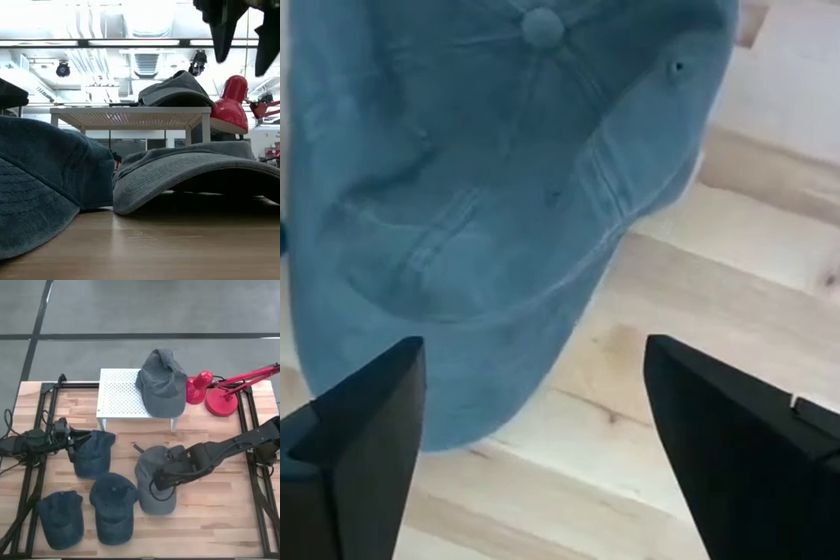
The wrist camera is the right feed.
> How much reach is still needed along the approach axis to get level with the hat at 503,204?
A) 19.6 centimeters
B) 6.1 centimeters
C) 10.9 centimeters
C)
